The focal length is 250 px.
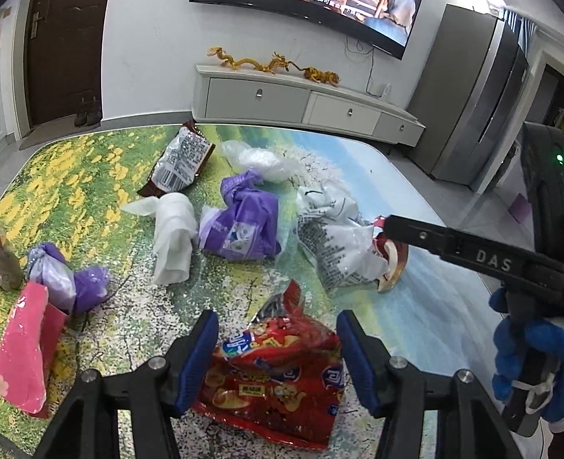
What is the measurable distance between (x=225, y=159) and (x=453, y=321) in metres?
0.288

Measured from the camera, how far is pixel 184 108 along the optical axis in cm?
134.7

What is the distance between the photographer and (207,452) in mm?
79

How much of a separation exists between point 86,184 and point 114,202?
0.185 ft

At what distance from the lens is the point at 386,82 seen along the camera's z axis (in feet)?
5.462

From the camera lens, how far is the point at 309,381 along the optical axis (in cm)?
9.4

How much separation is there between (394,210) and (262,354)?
25.1cm

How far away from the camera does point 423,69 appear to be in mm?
1617

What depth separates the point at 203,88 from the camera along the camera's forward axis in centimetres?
105.8

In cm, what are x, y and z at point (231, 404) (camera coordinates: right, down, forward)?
(-2.2, 7.6, 8.7)

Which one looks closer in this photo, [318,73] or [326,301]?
[326,301]

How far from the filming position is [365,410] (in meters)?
0.110

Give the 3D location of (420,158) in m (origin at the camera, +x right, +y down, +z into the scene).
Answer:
(1.234, -0.657, 1.895)

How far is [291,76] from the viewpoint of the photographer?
1.320 metres

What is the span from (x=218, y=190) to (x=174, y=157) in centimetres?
5.1

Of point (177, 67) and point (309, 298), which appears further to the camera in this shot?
point (177, 67)

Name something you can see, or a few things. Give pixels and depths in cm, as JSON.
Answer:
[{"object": "crinkly red chip bag", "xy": [278, 385], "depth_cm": 9.2}, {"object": "painted table", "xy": [80, 179], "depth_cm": 19.4}]

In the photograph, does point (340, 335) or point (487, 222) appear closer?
point (340, 335)
